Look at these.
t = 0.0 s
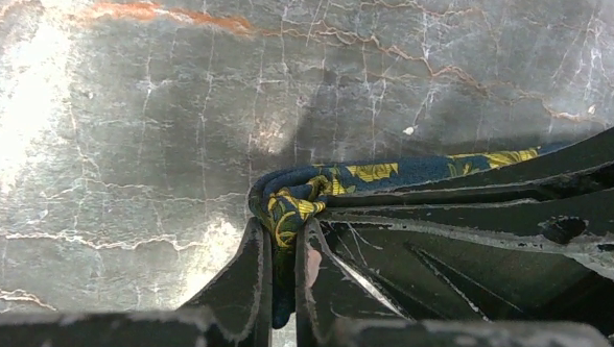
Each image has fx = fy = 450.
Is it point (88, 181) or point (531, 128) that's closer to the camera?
point (88, 181)

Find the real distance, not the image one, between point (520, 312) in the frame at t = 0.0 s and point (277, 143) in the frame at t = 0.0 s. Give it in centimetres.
10.2

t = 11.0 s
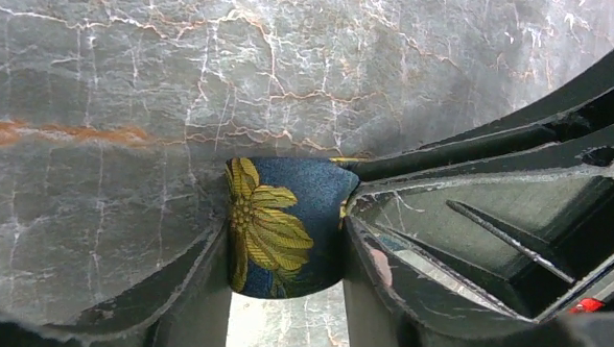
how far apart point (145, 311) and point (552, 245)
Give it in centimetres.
14.4

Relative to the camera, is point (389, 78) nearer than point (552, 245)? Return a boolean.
False

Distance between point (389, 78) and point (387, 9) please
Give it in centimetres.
2.8

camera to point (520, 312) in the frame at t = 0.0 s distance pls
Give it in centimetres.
13.6

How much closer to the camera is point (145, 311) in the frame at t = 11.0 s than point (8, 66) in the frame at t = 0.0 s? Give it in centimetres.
6.3

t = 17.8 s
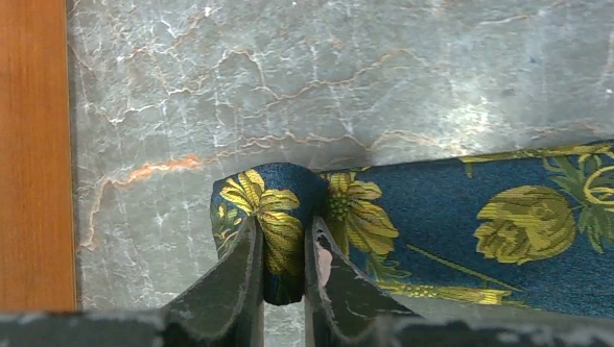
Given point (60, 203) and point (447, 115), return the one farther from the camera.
point (60, 203)

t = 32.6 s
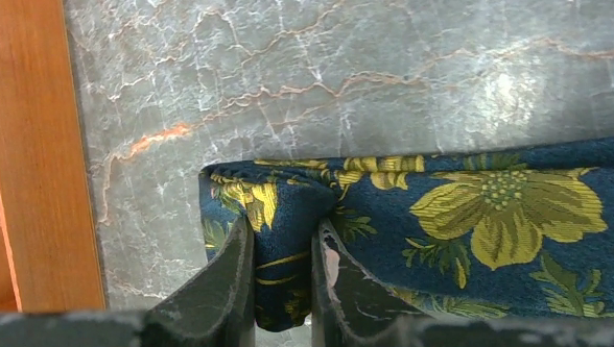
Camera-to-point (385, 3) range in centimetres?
13.3

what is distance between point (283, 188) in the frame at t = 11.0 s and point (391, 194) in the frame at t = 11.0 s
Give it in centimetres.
4.4

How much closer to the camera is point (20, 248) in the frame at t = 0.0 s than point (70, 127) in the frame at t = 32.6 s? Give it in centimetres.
10.3

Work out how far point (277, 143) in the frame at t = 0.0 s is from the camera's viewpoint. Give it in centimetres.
17.8

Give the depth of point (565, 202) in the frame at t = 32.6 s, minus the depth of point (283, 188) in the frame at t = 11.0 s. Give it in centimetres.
-2.9

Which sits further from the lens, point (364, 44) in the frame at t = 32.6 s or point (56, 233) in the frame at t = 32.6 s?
point (56, 233) in the frame at t = 32.6 s

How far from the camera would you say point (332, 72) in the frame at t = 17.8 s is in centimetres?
15.7

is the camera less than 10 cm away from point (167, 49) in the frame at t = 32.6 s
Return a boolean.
False

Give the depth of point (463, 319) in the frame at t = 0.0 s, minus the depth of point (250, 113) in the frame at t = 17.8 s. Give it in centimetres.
-3.8

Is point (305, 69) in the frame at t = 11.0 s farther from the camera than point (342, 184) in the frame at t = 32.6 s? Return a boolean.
True

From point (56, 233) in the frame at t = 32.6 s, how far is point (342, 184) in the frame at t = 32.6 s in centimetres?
20.0

